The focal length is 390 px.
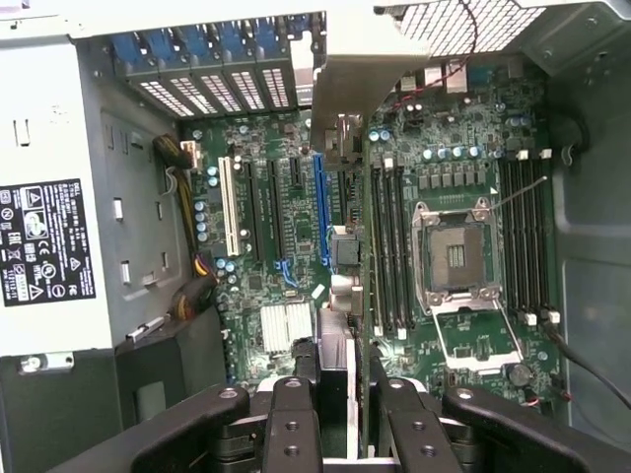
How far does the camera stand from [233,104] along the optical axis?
31.6 centimetres

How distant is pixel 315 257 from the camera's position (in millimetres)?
349

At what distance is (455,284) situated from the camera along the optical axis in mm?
347

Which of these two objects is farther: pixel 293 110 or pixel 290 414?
pixel 293 110

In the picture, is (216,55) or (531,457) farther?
(216,55)

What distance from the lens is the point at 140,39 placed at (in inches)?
8.83

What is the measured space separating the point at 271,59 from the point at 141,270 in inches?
6.20

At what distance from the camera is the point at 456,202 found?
34.6 cm

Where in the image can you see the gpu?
[340,251]

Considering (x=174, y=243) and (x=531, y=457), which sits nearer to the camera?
(x=531, y=457)

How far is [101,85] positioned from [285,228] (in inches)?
6.98

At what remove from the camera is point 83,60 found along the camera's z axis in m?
0.21

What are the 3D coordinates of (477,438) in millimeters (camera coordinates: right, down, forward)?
(41, 49, 96)

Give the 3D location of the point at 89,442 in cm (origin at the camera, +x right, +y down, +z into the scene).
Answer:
(-12.4, 11.1, 21.1)

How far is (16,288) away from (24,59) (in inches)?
4.75

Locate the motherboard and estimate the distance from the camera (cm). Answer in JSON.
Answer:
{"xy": [457, 159], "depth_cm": 34.4}

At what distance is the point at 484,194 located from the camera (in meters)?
0.34

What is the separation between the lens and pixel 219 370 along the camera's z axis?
12.45 inches

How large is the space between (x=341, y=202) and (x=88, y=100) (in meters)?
0.20
